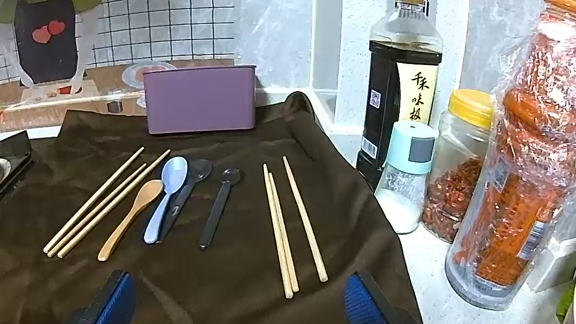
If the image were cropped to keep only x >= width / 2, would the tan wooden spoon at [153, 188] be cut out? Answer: yes
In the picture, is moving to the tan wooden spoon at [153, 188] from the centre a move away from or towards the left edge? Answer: towards
